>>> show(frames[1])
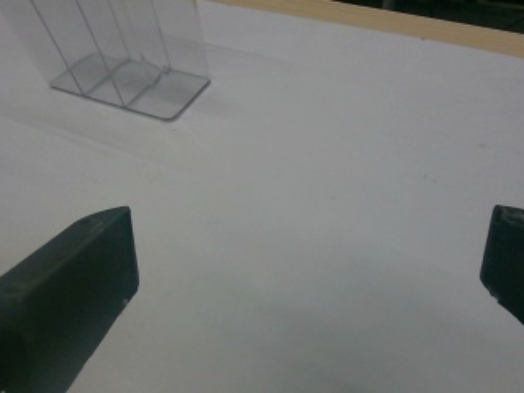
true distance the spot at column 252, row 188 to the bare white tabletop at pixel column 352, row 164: 0.065 m
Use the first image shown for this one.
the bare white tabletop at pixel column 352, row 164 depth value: 0.224 m
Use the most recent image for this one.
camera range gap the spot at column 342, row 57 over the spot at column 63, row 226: 0.094 m
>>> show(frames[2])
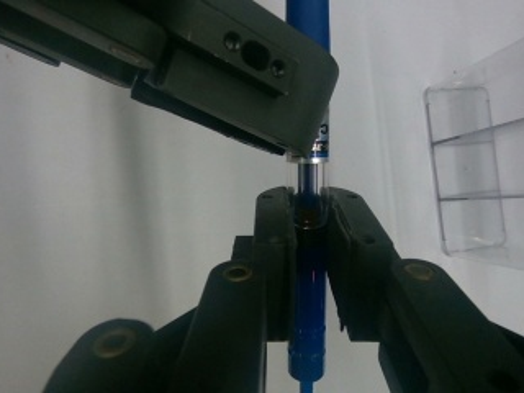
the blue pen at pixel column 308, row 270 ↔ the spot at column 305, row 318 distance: 0.012 m
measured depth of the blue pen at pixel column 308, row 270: 0.092 m
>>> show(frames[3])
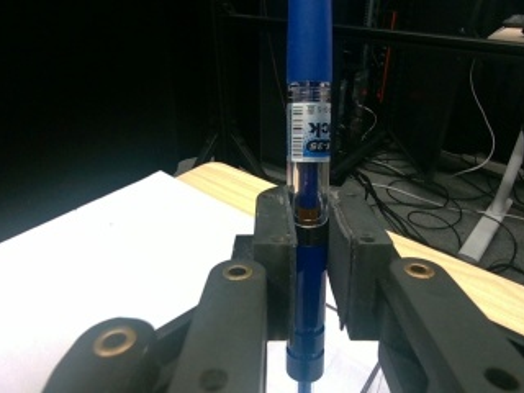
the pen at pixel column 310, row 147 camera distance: 0.081 m
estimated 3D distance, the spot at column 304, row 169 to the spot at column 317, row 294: 0.033 m
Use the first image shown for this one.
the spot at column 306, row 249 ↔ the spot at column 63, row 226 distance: 0.139 m
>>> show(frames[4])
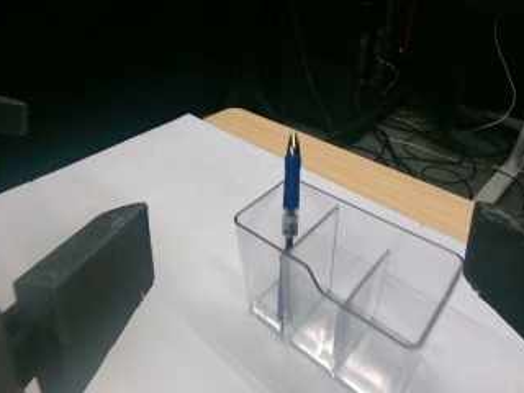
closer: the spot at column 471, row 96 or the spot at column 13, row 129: The spot at column 13, row 129
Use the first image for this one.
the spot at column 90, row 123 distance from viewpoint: 0.263 m
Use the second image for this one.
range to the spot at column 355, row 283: 0.073 m
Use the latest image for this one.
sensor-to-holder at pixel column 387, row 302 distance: 0.237 m
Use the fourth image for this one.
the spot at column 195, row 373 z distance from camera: 0.251 m
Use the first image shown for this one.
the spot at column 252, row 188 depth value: 0.216 m
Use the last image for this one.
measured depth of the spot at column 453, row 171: 1.489 m
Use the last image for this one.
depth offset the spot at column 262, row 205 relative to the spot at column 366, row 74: -1.430 m
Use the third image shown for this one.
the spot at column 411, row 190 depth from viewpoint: 1.621 m
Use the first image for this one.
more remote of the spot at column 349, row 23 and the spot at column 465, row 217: The spot at column 349, row 23
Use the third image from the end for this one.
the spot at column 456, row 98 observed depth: 0.235 m
